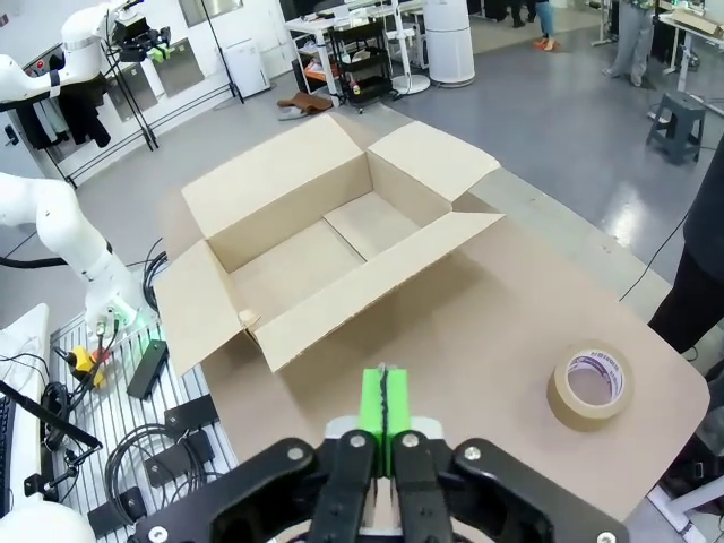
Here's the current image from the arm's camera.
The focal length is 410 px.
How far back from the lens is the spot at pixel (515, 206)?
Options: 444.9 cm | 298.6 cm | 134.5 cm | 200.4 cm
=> 200.4 cm
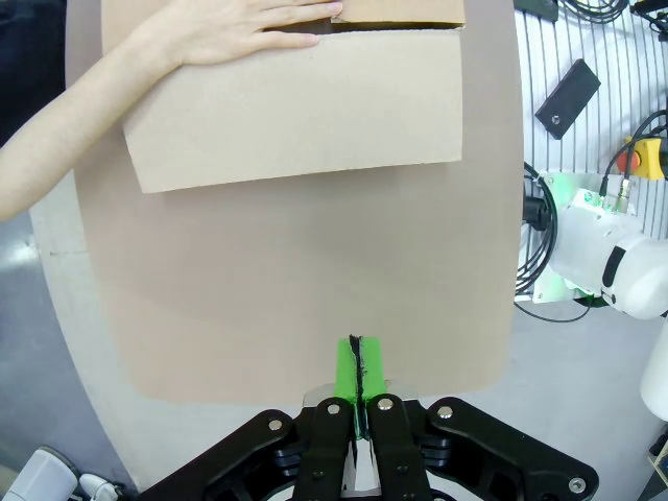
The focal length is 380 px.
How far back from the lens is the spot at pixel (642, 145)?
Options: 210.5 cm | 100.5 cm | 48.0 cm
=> 48.0 cm
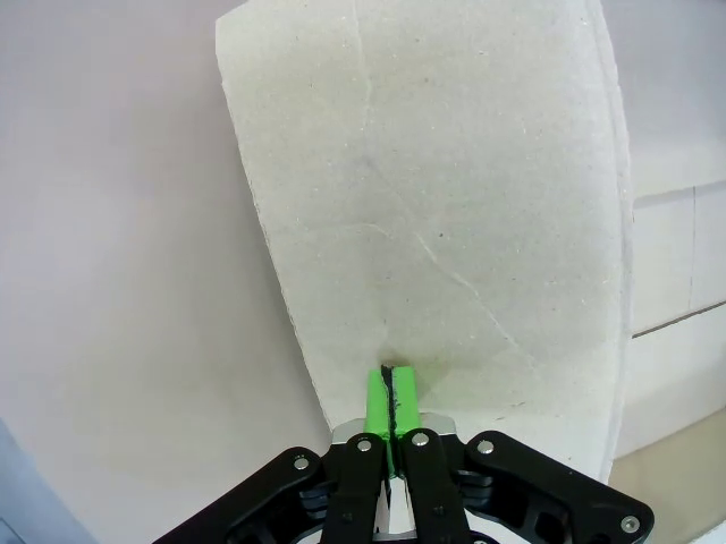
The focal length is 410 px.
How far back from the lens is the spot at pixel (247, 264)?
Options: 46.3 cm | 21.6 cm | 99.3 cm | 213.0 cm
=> 21.6 cm
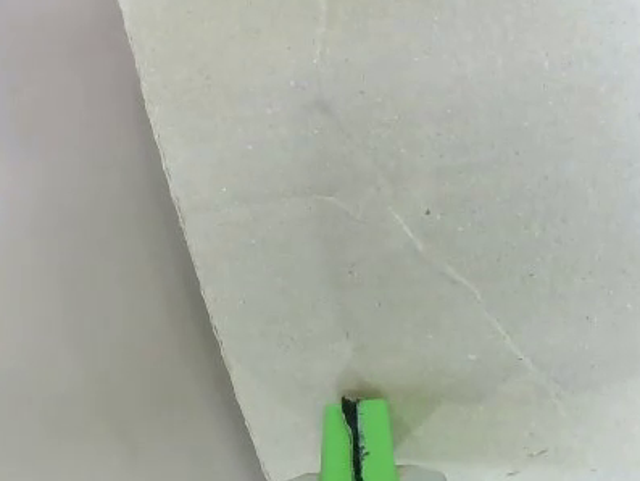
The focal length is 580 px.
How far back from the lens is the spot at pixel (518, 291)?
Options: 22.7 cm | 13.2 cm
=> 13.2 cm
